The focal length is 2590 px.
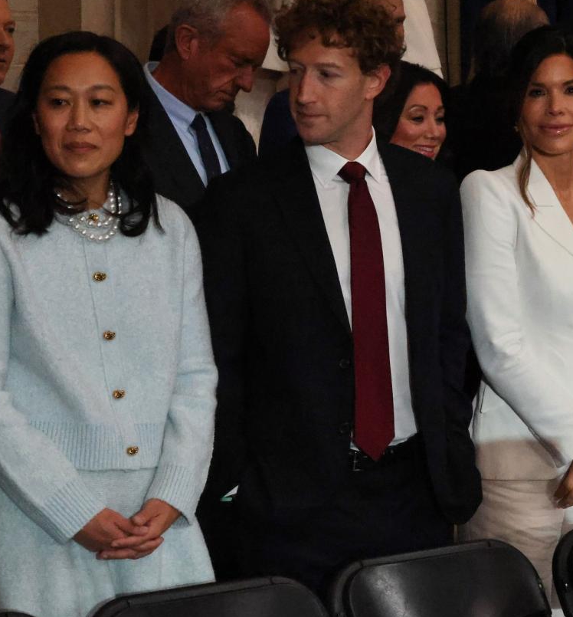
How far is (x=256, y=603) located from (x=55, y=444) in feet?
1.78

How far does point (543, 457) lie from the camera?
595cm

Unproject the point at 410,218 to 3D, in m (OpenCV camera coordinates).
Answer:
(0.26, -0.19, 5.52)

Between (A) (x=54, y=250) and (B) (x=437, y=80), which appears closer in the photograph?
(A) (x=54, y=250)

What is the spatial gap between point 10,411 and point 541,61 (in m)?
2.05

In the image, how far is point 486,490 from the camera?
237 inches

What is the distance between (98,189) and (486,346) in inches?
46.8

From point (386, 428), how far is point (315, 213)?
471mm

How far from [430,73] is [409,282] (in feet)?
5.08

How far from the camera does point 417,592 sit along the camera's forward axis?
461cm

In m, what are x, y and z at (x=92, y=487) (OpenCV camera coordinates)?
(-0.36, 0.33, 4.75)

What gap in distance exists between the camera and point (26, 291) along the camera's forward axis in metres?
4.70

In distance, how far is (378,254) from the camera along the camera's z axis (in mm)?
5390

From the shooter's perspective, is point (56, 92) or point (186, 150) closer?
point (56, 92)

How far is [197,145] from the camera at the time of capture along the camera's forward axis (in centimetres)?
658

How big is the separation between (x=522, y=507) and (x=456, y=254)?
0.66 m

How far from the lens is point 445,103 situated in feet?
23.1

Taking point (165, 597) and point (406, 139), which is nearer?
point (165, 597)

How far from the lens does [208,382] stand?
5114mm

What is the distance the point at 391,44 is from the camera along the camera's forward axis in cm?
569

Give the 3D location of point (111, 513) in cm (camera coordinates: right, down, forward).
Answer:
(-32, 37, 468)

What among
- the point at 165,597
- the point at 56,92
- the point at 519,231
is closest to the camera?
the point at 165,597

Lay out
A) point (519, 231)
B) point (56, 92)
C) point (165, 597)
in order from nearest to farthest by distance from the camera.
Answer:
point (165, 597)
point (56, 92)
point (519, 231)
